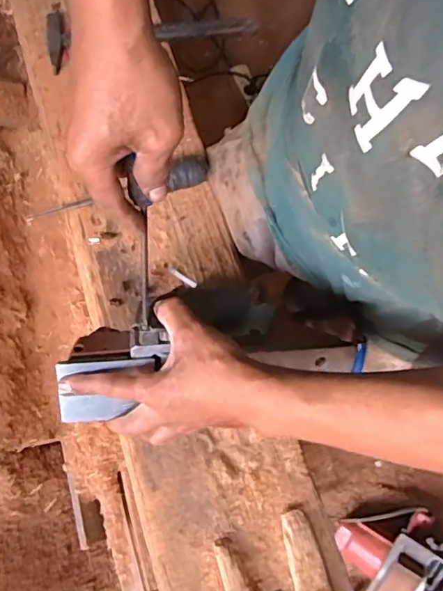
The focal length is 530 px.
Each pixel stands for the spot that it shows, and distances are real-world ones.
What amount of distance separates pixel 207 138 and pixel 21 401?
3.711ft

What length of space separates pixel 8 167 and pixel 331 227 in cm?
66.0

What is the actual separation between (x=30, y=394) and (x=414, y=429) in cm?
58.1

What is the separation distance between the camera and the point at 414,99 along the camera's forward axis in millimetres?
286

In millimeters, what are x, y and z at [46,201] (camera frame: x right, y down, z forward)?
(-299, -160, 867)

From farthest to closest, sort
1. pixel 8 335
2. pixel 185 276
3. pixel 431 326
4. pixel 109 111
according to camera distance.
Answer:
pixel 8 335 > pixel 185 276 > pixel 431 326 > pixel 109 111

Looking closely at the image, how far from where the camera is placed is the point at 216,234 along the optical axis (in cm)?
69.1

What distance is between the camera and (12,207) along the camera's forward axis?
0.866 m

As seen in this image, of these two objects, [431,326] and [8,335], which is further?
[8,335]

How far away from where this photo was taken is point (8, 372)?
2.480 feet

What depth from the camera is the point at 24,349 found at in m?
0.791

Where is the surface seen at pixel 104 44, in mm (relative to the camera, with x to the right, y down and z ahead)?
(-67, -144, 295)

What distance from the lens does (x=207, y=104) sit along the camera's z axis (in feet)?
5.294

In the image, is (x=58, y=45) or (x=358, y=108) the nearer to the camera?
(x=358, y=108)

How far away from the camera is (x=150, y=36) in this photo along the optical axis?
0.301 metres

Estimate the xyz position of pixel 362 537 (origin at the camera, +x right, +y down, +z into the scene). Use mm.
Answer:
(288, 511, 1195)

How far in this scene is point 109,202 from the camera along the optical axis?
0.373 meters

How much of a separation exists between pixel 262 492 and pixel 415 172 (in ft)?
1.358

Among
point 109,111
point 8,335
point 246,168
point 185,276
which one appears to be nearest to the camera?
point 109,111

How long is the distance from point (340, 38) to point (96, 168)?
161mm

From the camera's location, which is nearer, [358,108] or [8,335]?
[358,108]

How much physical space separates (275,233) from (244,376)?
7.67 inches

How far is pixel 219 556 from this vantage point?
1.918ft
